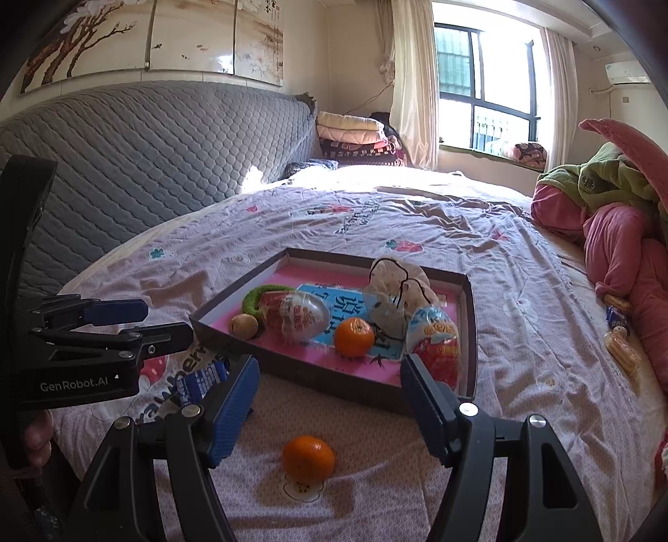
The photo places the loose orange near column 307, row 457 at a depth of 14.9 cm.
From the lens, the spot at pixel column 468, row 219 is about 62.8 cm away.
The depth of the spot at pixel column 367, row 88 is 207.5 cm.
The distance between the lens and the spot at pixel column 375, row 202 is 73.9 cm.
